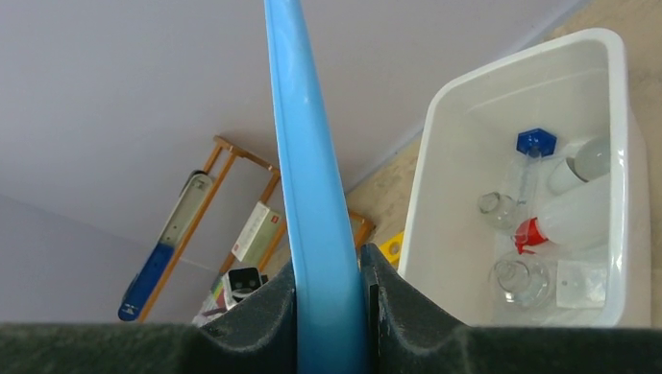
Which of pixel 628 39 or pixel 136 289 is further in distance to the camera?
pixel 136 289

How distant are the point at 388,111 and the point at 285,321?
0.765 metres

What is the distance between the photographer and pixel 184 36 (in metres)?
0.665

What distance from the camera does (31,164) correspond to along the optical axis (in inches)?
31.43

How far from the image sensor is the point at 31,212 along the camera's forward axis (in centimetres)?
86.5

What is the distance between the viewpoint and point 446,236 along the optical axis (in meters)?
0.520

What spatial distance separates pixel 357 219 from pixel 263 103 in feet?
0.920

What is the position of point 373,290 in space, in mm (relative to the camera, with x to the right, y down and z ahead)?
(10, 25, 99)

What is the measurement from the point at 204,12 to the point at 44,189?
1.676ft

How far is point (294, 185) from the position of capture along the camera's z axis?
0.128 m

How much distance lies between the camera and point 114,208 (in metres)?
0.903

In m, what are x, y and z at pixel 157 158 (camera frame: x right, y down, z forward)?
(-0.340, -0.055, 0.824)

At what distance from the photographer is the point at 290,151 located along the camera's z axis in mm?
134

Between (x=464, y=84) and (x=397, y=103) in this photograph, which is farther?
(x=397, y=103)

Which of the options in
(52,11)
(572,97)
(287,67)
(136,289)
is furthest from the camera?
(136,289)

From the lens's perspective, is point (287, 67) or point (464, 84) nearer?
point (287, 67)

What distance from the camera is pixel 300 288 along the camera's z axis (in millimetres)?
99

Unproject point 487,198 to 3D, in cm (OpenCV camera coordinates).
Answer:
(20.8, 1.6, 54.4)

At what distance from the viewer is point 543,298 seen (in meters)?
0.511

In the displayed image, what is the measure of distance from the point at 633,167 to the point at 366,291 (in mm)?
410

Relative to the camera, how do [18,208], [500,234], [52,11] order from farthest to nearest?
1. [18,208]
2. [52,11]
3. [500,234]

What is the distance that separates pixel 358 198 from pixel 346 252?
77.6 cm

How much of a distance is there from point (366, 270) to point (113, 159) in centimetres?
82.4
